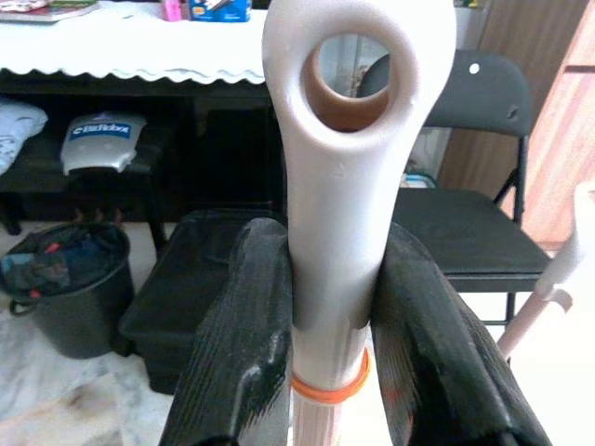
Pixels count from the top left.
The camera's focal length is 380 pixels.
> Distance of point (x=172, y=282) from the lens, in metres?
It's roughly 0.890m from the lens.
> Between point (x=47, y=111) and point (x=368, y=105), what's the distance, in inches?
Roughly 45.8in.
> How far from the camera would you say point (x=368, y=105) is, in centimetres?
It's roughly 6.9cm from the lens.
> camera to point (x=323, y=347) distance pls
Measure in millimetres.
Maybe 92mm.
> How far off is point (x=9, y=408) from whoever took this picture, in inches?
Estimated at 34.0in.
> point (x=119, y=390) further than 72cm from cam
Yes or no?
yes
